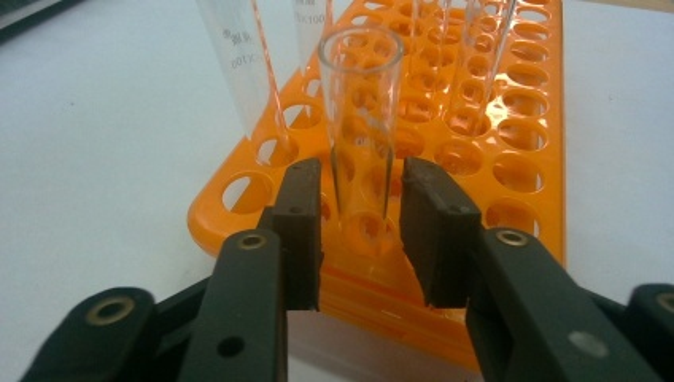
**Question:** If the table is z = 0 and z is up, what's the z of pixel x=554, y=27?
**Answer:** 5.0 centimeters

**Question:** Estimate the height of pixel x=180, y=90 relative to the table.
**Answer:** 0.0 centimeters

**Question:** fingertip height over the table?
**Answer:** 5.4 centimeters

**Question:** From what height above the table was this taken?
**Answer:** 14.8 centimeters

